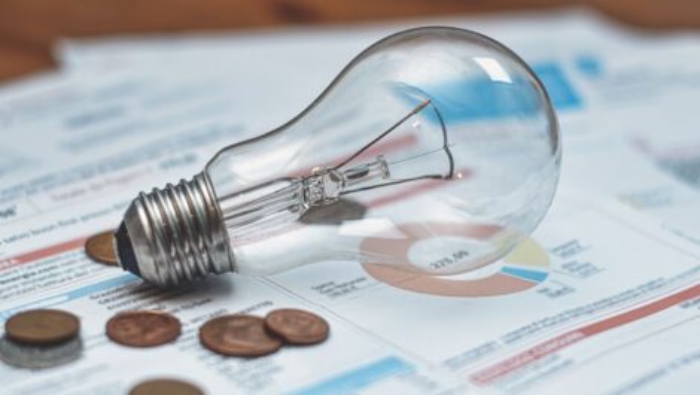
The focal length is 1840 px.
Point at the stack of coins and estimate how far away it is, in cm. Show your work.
Pixel: (262, 333)
Edges: (200, 339), (328, 327)
Size in the image = sqrt((328 - 200)^2 + (339 - 327)^2) = 129 px
True size: about 3.0 cm
Depth = focal length * true size / size in the image = 1840 * 3.0 / 129 = 42.8 cm
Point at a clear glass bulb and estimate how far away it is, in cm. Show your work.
Pixel: (370, 170)
Edges: (119, 251), (551, 114)
Size in the image = sqrt((551 - 119)^2 + (251 - 114)^2) = 453 px
True size: about 11.3 cm
Depth = focal length * true size / size in the image = 1840 * 11.3 / 453 = 45.9 cm
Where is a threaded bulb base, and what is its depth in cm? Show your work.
Pixel: (175, 234)
Edges: (119, 255), (221, 216)
Size in the image = sqrt((221 - 119)^2 + (255 - 216)^2) = 109 px
True size: about 2.6 cm
Depth = focal length * true size / size in the image = 1840 * 2.6 / 109 = 43.9 cm
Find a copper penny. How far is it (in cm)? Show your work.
Pixel: (239, 336)
Edges: (200, 331), (280, 342)
Size in the image = sqrt((280 - 200)^2 + (342 - 331)^2) = 81 px
True size: about 1.9 cm
Depth = focal length * true size / size in the image = 1840 * 1.9 / 81 = 43.2 cm
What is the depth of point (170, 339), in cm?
43.6
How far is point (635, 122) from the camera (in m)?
0.600
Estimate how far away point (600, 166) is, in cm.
55.8
